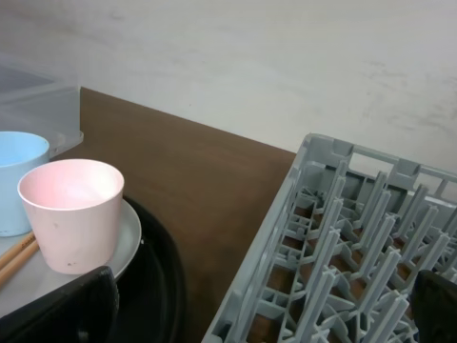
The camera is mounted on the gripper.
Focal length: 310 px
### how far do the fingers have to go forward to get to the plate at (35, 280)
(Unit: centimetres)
13.0

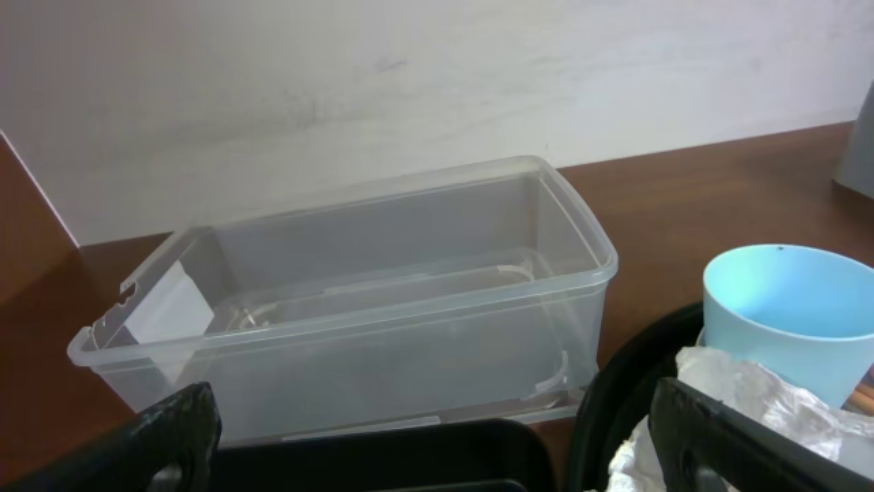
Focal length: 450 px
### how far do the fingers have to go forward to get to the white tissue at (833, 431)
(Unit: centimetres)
5.1

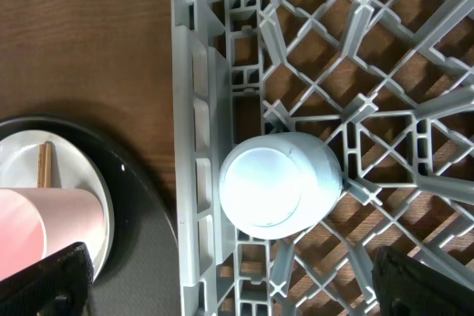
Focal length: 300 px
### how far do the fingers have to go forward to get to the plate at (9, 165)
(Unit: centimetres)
22.4

